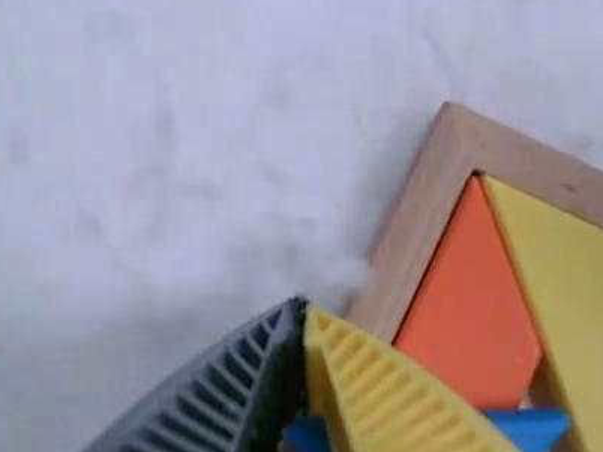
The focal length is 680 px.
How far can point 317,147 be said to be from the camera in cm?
13.3

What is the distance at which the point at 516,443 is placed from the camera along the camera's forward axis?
0.385ft

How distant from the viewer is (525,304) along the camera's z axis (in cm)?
12.2

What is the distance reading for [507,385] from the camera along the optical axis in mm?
121

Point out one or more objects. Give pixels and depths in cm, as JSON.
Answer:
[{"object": "blue triangle", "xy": [531, 430], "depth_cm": 11.8}]

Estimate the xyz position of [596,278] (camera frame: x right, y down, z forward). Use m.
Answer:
(0.054, 0.010, 0.121)

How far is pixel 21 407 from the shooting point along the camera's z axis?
0.135m

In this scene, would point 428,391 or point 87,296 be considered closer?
point 428,391

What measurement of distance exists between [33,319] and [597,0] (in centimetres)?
12.7

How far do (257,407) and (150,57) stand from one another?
7.2 cm

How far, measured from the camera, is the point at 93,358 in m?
0.134

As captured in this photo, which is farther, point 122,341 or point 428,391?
point 122,341

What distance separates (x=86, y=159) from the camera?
135mm

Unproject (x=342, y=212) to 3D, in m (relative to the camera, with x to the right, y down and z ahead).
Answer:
(0.008, -0.003, 0.132)

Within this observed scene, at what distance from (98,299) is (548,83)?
0.098 m

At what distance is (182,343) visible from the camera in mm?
134

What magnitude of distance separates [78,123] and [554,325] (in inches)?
3.85
